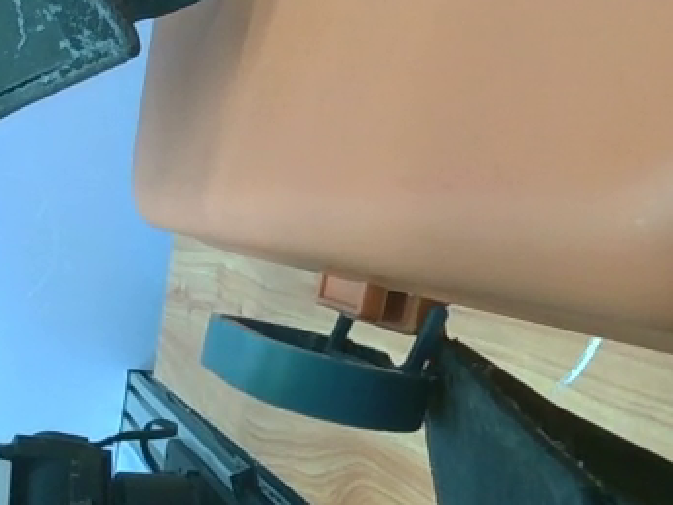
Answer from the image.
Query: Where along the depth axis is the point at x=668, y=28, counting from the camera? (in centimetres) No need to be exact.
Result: 6 centimetres
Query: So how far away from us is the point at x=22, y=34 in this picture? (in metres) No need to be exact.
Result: 0.14 metres
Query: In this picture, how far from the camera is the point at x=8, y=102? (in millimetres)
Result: 150 millimetres
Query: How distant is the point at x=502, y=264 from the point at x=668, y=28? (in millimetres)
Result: 25 millimetres
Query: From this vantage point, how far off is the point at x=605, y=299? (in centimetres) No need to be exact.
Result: 7 centimetres
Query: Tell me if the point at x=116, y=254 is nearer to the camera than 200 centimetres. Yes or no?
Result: yes
